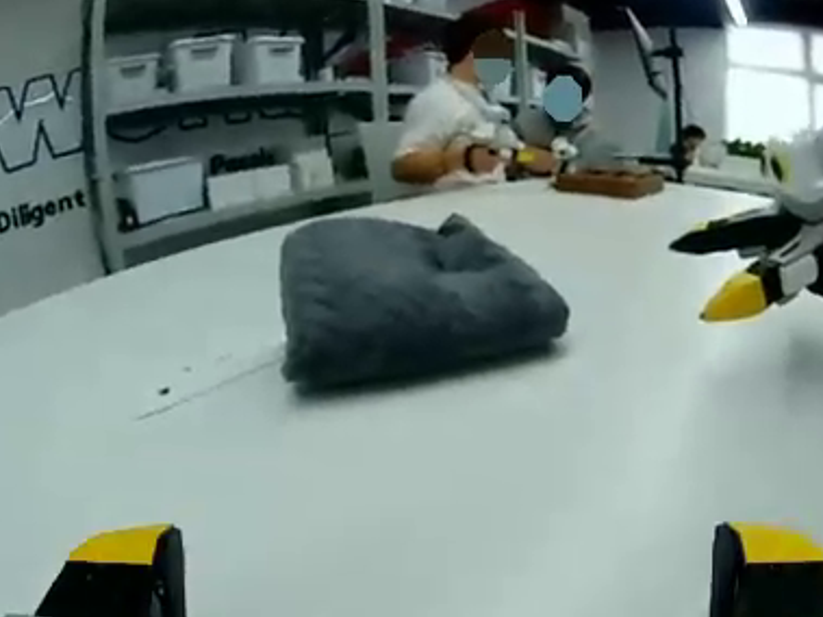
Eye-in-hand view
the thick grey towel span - 0.191 metres
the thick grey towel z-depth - 0.293 metres
